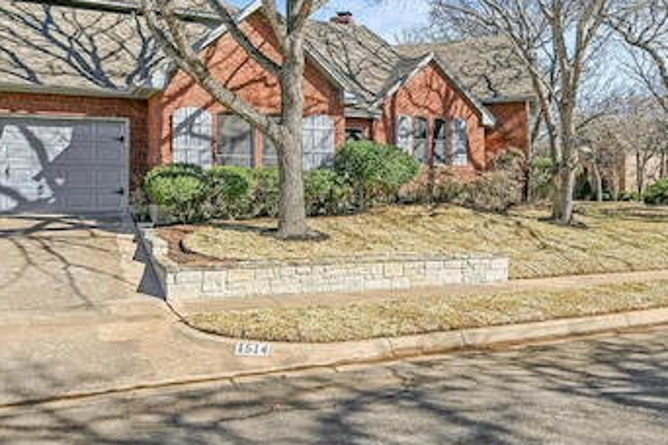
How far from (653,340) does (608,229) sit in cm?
982

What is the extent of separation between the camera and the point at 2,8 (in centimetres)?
1861

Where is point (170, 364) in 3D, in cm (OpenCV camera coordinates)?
(-159, 138, 645)

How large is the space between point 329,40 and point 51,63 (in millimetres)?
9907

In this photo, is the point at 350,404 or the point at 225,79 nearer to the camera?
the point at 350,404

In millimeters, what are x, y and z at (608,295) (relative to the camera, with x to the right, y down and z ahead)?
(4304, 1140, 9850)

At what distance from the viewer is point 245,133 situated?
16.9m

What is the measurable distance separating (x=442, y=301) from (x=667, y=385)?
3.77 meters

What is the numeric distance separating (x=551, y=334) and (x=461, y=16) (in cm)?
1528

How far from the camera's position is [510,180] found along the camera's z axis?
18371 mm

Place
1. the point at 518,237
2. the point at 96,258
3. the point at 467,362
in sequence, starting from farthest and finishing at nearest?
the point at 518,237 → the point at 96,258 → the point at 467,362

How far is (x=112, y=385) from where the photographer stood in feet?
19.4

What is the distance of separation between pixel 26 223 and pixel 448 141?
12931mm

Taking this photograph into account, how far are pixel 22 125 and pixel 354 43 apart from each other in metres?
12.3

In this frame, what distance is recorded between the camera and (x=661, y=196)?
1051 inches

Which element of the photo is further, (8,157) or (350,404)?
(8,157)

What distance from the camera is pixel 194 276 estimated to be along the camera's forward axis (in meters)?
9.16

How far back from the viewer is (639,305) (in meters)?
9.28

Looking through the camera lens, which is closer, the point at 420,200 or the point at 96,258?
the point at 96,258

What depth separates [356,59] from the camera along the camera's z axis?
22.5 metres

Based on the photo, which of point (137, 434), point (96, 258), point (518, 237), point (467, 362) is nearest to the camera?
point (137, 434)

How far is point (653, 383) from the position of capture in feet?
19.2

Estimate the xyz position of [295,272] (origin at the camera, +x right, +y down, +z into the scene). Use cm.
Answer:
(-56, 75, 983)
